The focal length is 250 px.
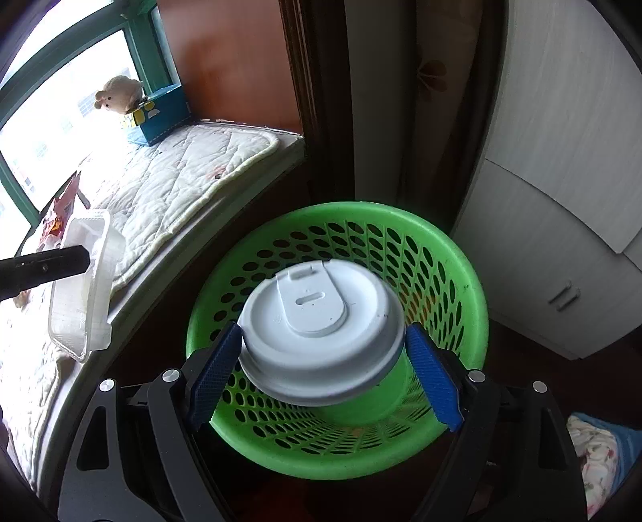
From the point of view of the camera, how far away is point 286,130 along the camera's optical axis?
11.11 inches

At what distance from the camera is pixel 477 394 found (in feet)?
0.192

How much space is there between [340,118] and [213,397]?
32.3 centimetres

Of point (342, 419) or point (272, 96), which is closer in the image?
point (272, 96)

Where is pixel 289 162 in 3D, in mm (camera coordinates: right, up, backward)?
(-40, 114, -276)

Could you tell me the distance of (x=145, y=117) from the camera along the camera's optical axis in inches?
12.12

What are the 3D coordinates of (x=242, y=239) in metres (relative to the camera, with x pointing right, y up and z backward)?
(-0.090, 0.022, -0.269)

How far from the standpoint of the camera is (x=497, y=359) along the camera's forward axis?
548mm

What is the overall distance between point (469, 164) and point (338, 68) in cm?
39.8

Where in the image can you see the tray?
(86, 289)

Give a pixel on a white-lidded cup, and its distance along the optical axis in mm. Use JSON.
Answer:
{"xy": [317, 321], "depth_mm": 110}

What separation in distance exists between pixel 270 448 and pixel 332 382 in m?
0.100

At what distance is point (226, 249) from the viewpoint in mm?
259

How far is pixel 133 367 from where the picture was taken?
194mm

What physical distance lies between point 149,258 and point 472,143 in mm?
609

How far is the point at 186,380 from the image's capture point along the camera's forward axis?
69 millimetres

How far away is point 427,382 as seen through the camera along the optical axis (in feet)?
0.273

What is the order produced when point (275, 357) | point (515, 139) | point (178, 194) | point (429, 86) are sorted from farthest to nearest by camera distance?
point (429, 86) → point (515, 139) → point (178, 194) → point (275, 357)

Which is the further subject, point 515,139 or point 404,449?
point 515,139
